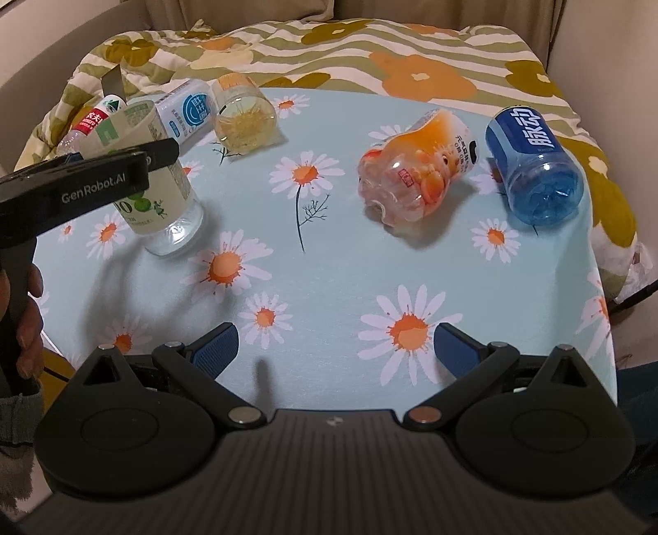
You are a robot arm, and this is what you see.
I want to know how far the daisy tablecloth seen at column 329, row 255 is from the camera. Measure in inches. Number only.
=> 8.3
